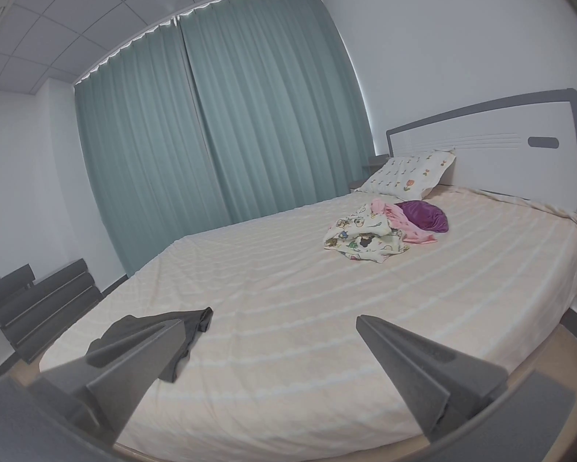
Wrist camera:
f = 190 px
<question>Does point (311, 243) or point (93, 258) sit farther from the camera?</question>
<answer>point (93, 258)</answer>
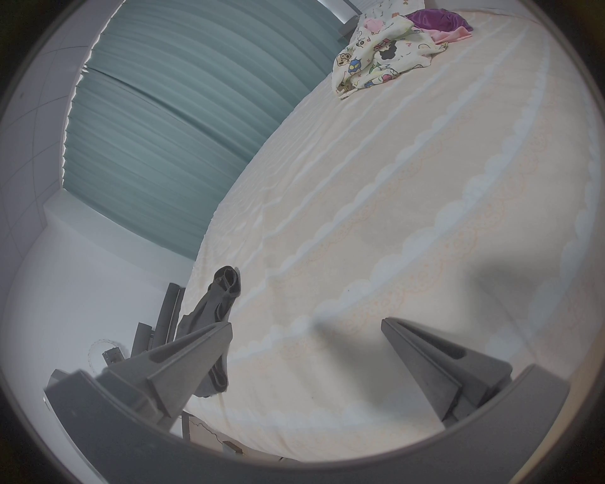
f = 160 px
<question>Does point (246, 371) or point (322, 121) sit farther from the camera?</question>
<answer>point (322, 121)</answer>
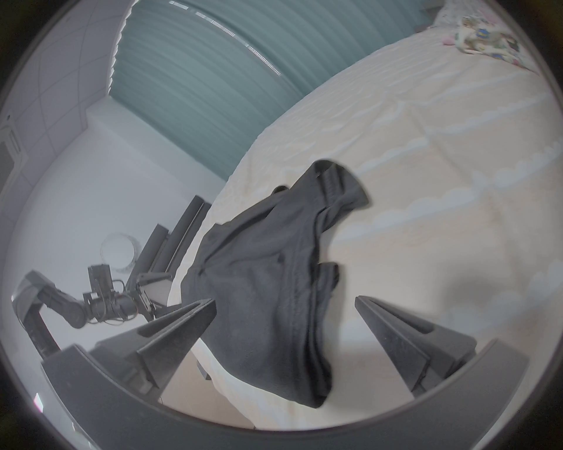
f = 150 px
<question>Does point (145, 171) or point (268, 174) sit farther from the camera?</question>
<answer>point (145, 171)</answer>
